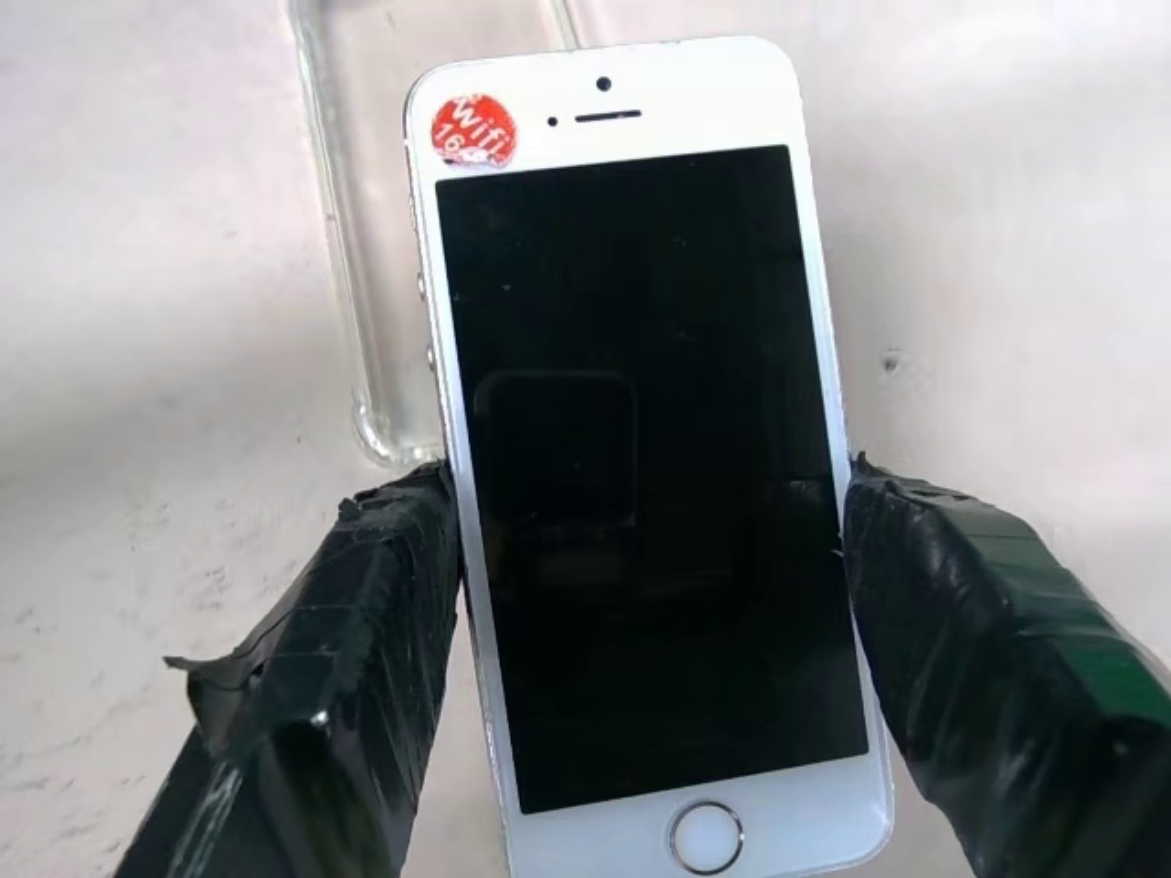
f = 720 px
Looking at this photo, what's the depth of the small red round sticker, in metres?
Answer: I'd say 0.10 meters.
